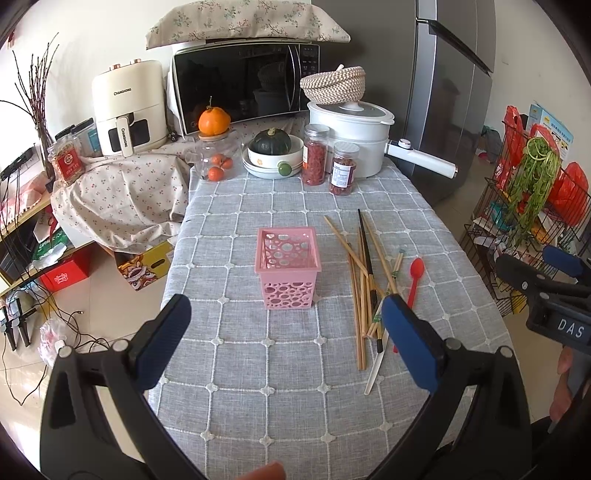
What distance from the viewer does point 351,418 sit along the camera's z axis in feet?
0.643

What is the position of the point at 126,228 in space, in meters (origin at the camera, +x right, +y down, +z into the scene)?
(-0.501, -0.014, 0.589)

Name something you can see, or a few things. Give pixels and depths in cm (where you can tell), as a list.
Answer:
- grey checked tablecloth (288, 369): 25.3 cm
- red spoon (414, 275): 34.7 cm
- air fryer (127, 107): 44.0 cm
- microwave (244, 89): 54.7 cm
- white spoon (375, 369): 24.1 cm
- pink perforated utensil holder (287, 267)

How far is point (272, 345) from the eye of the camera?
0.918 ft

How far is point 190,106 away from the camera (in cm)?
50.1

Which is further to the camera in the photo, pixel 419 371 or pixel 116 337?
pixel 116 337

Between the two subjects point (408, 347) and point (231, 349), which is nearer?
point (408, 347)

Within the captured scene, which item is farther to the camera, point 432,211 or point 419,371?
point 432,211

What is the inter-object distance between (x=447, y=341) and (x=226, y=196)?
52.0 cm

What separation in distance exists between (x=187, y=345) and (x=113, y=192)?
516mm

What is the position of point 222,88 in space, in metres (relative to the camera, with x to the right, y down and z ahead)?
(-0.172, -0.394, 0.513)

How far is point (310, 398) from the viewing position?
0.222 meters

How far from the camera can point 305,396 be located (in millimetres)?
225

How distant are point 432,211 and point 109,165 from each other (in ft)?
2.923

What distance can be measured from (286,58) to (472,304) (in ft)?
2.497

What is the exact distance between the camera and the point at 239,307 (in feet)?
1.061

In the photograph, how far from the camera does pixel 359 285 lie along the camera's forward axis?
0.347m

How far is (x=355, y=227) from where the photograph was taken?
44.8 centimetres
